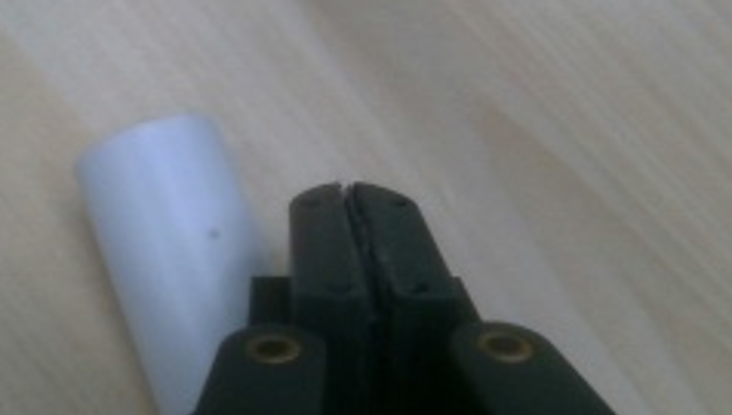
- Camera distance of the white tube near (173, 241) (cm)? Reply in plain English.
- In camera coordinates, the white tube near (173, 241) has a depth of 11.0 cm.
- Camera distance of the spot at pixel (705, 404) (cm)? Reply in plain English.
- In camera coordinates, the spot at pixel (705, 404) has a depth of 14.5 cm.
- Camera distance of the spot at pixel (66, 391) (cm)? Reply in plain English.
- In camera coordinates, the spot at pixel (66, 391) has a depth of 10.9 cm.
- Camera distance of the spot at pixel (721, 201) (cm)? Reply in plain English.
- In camera coordinates, the spot at pixel (721, 201) has a depth of 15.7 cm.
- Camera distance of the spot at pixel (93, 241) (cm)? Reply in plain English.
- In camera coordinates, the spot at pixel (93, 241) has a depth of 11.6 cm.
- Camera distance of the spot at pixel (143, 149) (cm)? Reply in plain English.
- In camera coordinates, the spot at pixel (143, 149) has a depth of 11.2 cm.
